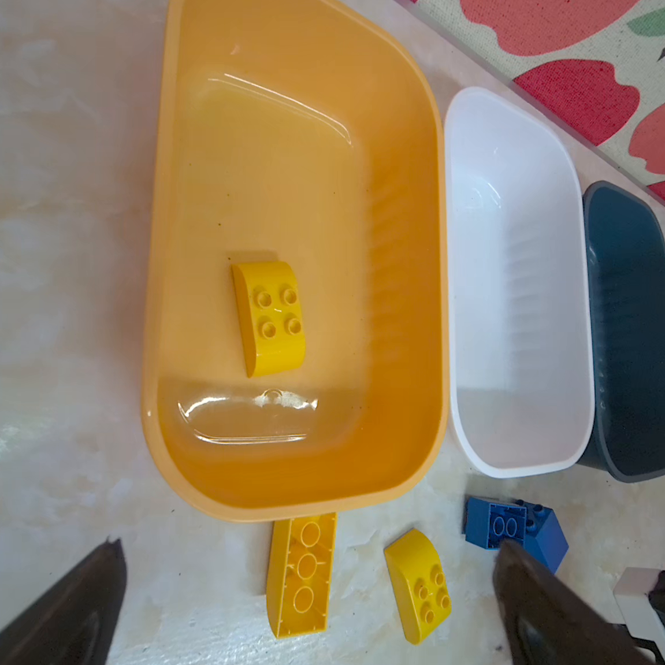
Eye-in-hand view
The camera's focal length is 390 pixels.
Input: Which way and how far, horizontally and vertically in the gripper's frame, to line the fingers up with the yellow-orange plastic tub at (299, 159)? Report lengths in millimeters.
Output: 3 millimeters to the left and 71 millimeters up
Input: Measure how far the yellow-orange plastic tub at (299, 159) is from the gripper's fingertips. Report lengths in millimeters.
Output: 233 millimeters
